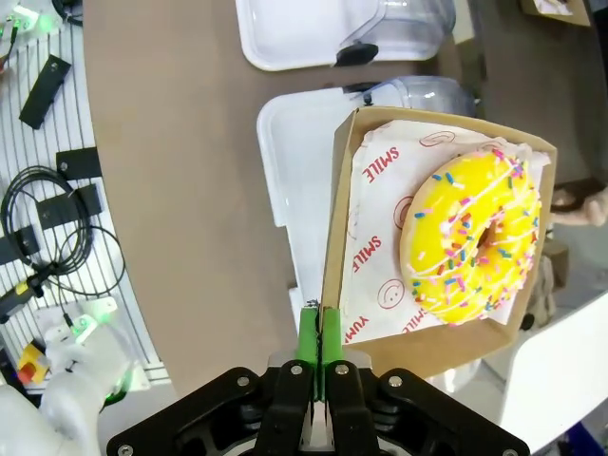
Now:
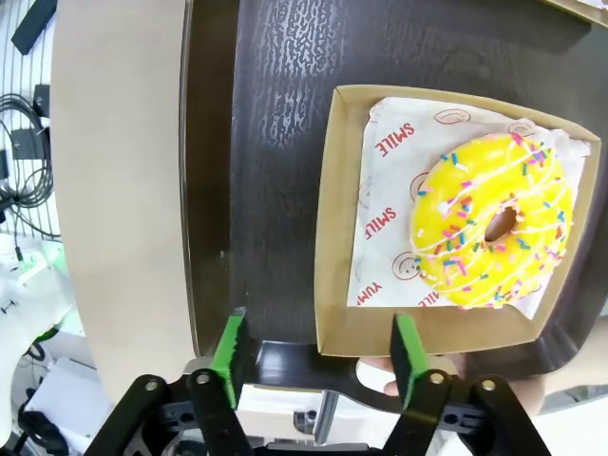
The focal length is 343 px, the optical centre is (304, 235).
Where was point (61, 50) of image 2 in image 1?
[100, 101]
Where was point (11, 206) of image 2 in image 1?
[48, 278]
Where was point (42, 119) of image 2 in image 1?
[71, 182]
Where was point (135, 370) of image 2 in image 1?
hidden
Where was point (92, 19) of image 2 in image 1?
[126, 70]
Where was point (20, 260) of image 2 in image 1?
[70, 326]
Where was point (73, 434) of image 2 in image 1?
out of view
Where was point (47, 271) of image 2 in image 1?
[100, 329]
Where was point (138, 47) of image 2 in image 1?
[175, 84]
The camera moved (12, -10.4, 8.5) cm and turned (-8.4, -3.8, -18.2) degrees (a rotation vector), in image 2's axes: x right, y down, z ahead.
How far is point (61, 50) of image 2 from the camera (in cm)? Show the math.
Same point in image 1: (100, 101)
Lens distortion: too large to triangulate
Estimated depth ≈ 31.1 cm
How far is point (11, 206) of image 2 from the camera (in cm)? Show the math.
Same point in image 1: (48, 278)
Lens distortion: too large to triangulate
Estimated depth ≈ 52.8 cm
